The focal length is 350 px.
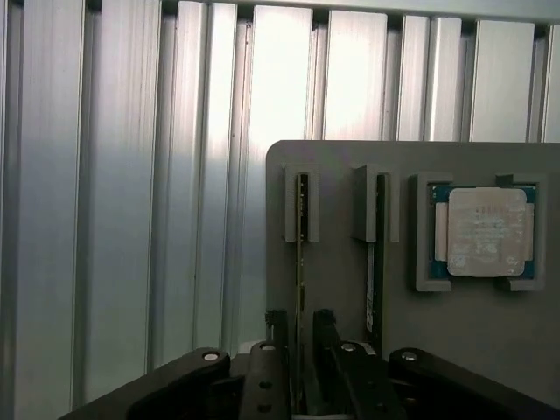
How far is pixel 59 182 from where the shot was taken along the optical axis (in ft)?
0.595

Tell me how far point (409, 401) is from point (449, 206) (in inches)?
3.91

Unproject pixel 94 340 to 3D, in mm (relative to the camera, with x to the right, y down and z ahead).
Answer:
(-99, 68, 183)

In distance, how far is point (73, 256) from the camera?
18.2 centimetres

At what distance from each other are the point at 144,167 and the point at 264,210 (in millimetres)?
68

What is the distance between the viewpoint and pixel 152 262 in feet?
0.603

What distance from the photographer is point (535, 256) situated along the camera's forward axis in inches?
6.60

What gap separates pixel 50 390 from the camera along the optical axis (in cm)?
18.4

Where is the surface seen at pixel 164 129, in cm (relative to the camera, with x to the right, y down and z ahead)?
(-6.1, -4.5, 18.3)

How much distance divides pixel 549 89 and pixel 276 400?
0.695 feet

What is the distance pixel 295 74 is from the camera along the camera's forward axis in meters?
0.182

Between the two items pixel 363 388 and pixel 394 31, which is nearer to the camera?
pixel 363 388

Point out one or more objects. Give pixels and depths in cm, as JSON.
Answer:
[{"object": "processor", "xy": [486, 233], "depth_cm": 16.5}, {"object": "ram", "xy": [302, 227], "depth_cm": 15.7}, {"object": "grey holder", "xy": [464, 337], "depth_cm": 17.8}]

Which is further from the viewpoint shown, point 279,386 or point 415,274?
point 415,274

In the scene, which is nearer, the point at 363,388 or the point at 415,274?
the point at 363,388

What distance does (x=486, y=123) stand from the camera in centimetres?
18.4

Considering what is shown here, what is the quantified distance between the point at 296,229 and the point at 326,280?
3.8 centimetres

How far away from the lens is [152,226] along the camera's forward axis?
7.22 inches
